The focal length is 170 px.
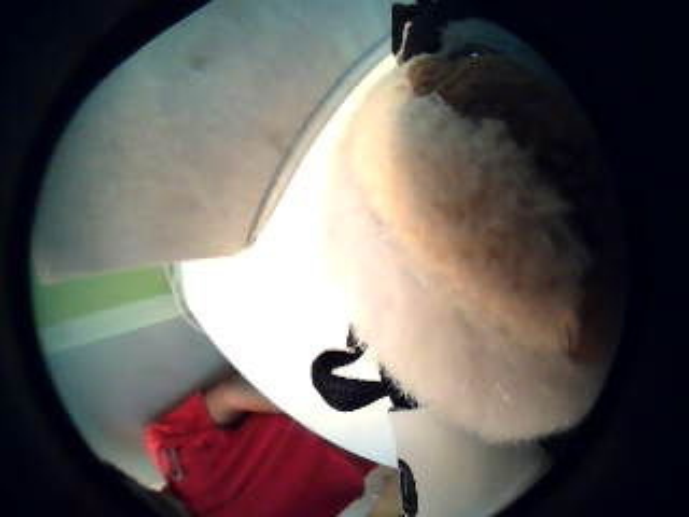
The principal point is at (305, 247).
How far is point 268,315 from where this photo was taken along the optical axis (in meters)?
0.139
